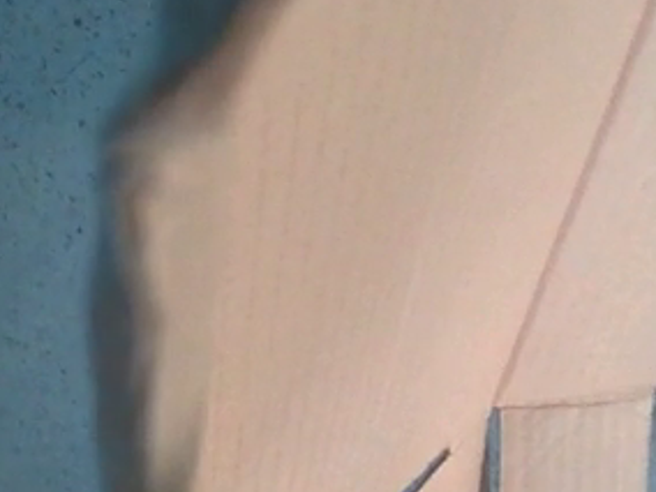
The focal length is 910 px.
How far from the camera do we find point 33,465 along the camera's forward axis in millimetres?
496

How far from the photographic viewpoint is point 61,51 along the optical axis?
0.316m

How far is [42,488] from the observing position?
1.654 feet

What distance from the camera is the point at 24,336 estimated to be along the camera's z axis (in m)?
0.427

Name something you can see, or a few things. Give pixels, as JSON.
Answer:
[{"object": "paper box", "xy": [403, 195]}]

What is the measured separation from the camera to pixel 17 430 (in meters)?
0.485

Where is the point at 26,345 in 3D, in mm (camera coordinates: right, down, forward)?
(-150, 49, 432)

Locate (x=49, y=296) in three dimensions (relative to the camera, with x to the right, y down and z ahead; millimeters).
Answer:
(-126, 23, 398)

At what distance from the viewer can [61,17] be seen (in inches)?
12.13

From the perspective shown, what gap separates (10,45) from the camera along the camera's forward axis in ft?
1.078

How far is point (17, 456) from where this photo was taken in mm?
501
